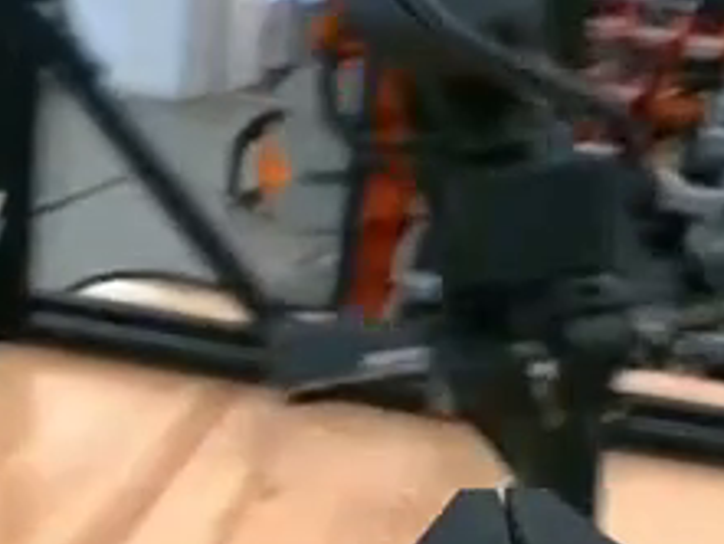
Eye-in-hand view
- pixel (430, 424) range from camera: 72.1 cm
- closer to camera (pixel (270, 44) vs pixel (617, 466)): pixel (617, 466)
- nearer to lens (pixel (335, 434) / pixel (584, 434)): pixel (584, 434)
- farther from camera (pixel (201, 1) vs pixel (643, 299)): pixel (201, 1)
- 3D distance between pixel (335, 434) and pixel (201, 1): 470.5 cm
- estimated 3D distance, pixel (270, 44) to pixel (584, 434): 503.8 cm
